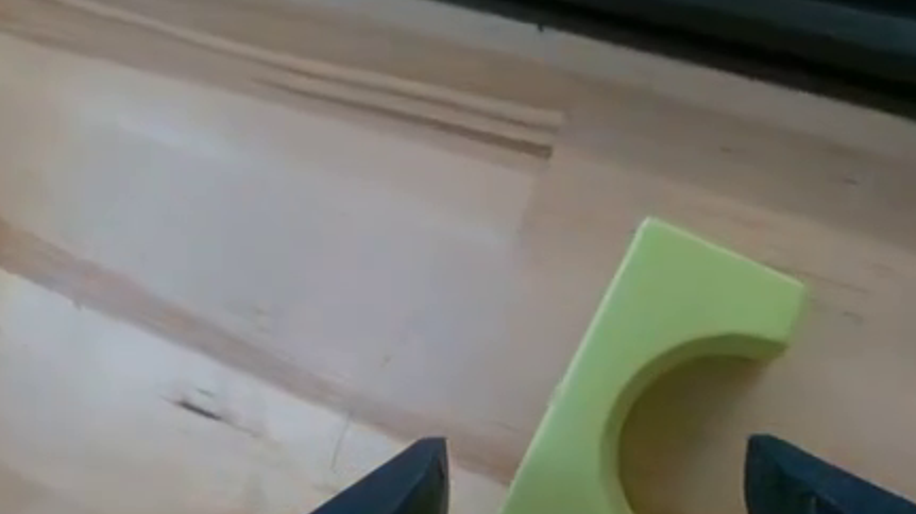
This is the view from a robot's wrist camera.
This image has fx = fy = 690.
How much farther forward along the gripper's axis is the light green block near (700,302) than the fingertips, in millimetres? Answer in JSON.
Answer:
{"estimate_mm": 11}
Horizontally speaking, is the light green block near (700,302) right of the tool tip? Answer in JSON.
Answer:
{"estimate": true}
